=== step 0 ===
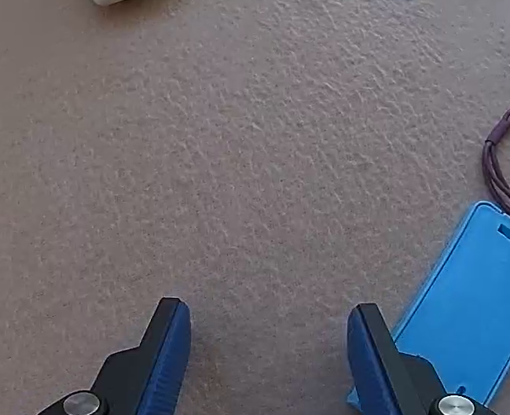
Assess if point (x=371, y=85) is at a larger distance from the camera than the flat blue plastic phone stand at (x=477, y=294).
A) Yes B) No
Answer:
A)
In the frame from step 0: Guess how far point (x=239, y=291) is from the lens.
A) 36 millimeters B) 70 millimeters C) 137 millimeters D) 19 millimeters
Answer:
C)
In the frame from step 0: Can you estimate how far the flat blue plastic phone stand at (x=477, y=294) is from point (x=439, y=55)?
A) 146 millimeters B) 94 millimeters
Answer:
B)
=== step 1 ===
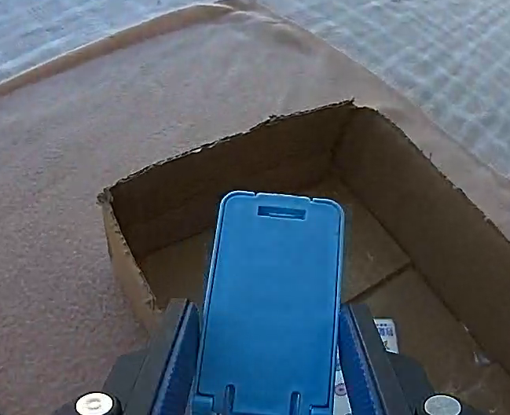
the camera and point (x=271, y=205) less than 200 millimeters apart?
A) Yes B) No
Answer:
A)
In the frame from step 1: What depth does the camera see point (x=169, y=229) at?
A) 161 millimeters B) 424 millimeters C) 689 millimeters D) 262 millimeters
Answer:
D)
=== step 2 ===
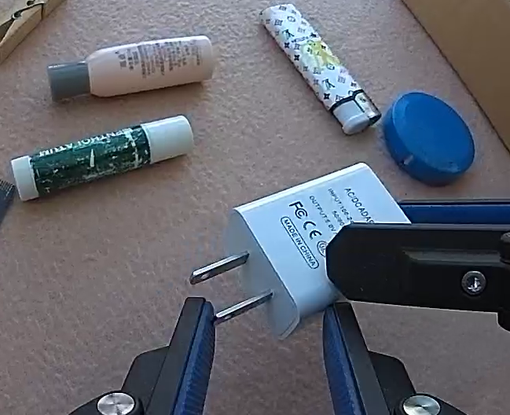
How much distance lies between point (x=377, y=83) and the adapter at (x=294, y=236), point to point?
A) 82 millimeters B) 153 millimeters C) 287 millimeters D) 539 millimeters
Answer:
B)
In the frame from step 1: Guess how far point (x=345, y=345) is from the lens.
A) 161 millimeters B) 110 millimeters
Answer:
B)
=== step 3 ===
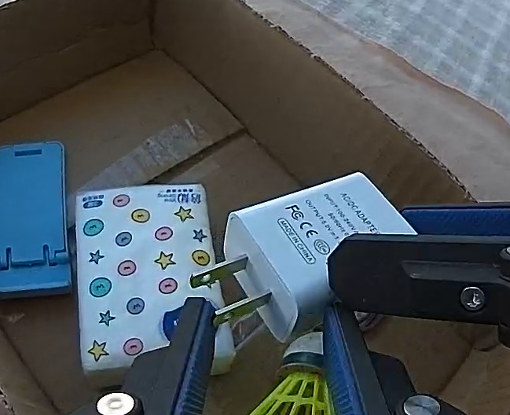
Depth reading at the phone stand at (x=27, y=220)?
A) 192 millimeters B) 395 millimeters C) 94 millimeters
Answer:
A)
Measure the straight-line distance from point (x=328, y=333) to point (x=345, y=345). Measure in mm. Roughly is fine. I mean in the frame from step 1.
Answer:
12 millimeters
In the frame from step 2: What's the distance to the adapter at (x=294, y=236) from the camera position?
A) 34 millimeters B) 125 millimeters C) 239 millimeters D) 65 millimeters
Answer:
B)
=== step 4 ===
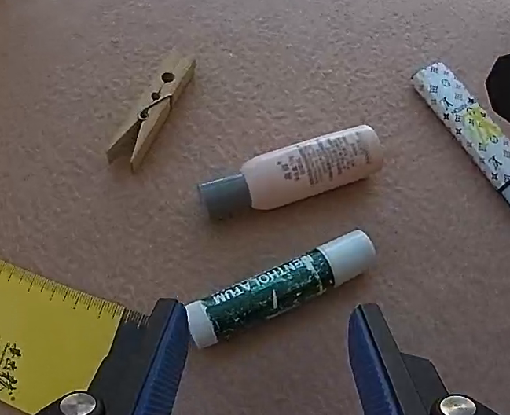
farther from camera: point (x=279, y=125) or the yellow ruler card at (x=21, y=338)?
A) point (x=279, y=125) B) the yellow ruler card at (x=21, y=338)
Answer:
A)
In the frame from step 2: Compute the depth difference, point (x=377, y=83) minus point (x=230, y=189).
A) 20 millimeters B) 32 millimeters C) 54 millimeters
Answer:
C)
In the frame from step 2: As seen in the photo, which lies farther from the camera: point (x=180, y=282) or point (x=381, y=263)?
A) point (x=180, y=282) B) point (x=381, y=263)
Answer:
A)
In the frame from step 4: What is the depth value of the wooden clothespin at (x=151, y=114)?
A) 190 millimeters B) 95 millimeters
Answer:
A)
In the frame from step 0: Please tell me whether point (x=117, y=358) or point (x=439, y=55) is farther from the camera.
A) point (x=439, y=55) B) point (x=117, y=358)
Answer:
A)
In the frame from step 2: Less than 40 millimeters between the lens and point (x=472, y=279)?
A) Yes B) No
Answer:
B)
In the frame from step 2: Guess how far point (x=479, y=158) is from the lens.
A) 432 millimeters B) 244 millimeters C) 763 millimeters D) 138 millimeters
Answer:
B)
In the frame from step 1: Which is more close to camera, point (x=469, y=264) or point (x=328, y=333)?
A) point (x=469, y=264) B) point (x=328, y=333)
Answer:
B)
